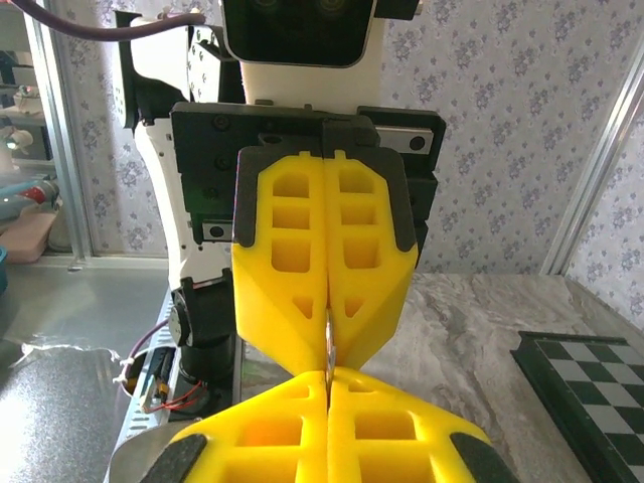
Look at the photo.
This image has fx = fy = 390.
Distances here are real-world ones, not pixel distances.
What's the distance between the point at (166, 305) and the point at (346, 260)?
~59.5 centimetres
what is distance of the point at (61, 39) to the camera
~59.1 centimetres
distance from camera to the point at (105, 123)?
~65.5 centimetres
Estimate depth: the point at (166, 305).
~63.5 centimetres
